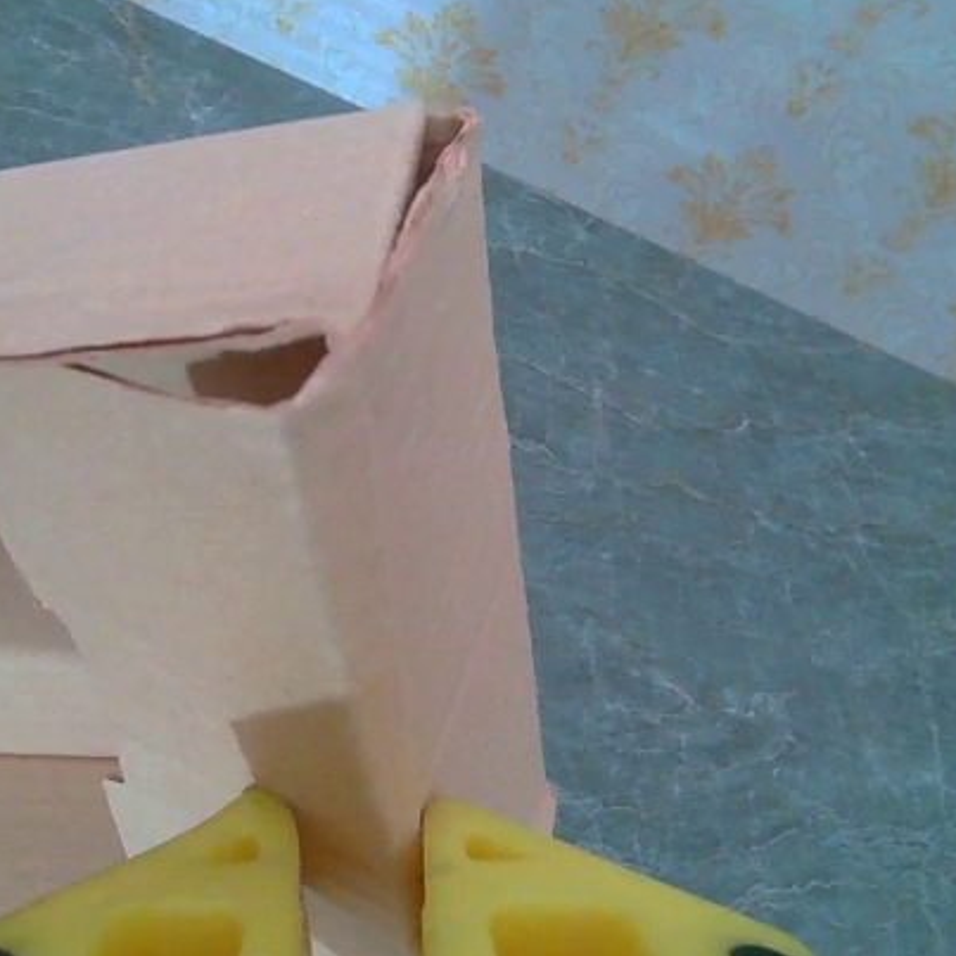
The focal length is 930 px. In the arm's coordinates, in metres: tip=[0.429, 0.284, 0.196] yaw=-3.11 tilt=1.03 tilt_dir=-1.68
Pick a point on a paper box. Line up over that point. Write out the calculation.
Paper box: at (392, 532)
Going straight down, the gripper lands at: (369, 846)
Error right in the picture ~ -0.005 m (measured parallel to the ground, though from here the point appears right of the landing spot)
Error up in the picture ~ 0.018 m
Picture right, in the arm's axes = (cos(yaw), sin(yaw)) = (cos(-3.11), sin(-3.11)) = (-1.000, -0.032)
Picture up, in the arm's axes = (-sin(yaw), cos(yaw)) = (0.032, -1.000)
Move = error right * picture right + error up * picture up = -0.005 * (-1.000, -0.032) + 0.018 * (0.032, -1.000) = (0.006, -0.018) m
Goal = tip + move = (0.429, 0.284) + (0.006, -0.018) = (0.435, 0.266) m
Distance to move = sqrt(0.006**2 + (-0.018)**2) = 0.019 m
Already lined up (within 0.02 m)? 0.019 < 0.02, so yes
